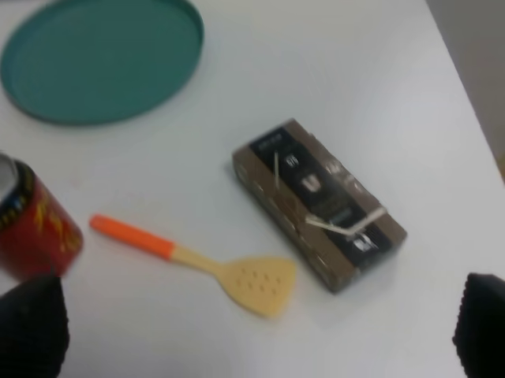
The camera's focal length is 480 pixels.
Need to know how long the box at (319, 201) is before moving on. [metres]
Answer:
Around 0.143 m, longest side.
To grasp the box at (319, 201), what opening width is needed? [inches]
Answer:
Something like 2.8 in.
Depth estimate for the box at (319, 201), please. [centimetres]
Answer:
That's 38.0 cm.
